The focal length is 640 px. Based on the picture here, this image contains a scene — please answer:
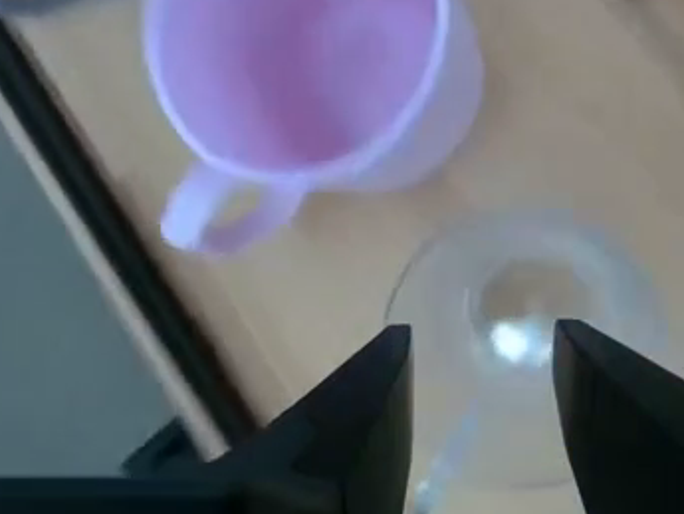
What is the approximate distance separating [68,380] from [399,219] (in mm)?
1491

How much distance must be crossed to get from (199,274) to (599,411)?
39.5 centimetres

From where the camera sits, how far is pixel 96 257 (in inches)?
18.79

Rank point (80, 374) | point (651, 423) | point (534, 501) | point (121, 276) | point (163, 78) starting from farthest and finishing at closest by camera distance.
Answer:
point (80, 374), point (121, 276), point (534, 501), point (163, 78), point (651, 423)

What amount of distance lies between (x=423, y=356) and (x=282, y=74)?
0.119m

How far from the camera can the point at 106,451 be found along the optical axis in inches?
60.78

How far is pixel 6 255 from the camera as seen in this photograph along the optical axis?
5.243ft

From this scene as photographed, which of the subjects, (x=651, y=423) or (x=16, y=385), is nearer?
(x=651, y=423)

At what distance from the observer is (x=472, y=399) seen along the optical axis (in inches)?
9.71

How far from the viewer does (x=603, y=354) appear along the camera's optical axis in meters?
0.086

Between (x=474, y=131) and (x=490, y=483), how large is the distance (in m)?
0.136

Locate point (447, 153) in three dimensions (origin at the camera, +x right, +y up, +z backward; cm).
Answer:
(3.9, 3.8, -23.6)

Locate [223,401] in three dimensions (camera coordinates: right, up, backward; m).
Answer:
(-0.078, -0.097, -0.447)

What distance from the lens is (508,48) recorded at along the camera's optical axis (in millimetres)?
232

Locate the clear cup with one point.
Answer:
[518,342]

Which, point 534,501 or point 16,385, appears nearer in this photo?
point 534,501

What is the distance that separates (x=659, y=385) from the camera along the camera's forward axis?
7.6cm

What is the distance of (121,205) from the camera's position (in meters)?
0.472
